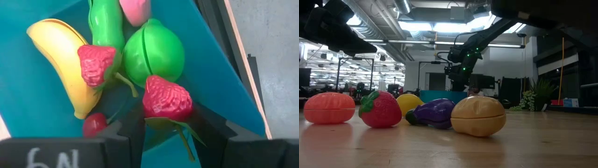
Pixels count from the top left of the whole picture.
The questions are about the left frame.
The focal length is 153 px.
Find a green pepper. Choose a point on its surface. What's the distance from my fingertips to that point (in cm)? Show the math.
Where the fingertips would meet: pixel (163, 109), depth ~ 10.9 cm
Green pepper: pixel (154, 52), depth ~ 9.7 cm
Forward = object depth - fingertip depth = 9.7 - 10.9 = -1.2 cm
Right of the fingertips ~ -0.7 cm
Down from the fingertips ~ -3.8 cm
Total distance = sqrt(forward**2 + right**2 + down**2) = sqrt((-1.2)**2 + (-0.7)**2 + (-3.8)**2) = 4.0 cm
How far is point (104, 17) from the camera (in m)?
0.12
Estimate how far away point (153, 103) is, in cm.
8.4
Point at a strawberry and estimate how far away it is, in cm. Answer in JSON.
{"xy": [96, 63], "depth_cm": 9.9}
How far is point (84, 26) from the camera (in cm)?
14.8
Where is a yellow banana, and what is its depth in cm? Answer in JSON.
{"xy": [56, 61], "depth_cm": 11.3}
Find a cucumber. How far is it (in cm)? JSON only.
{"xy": [106, 23], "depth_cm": 11.8}
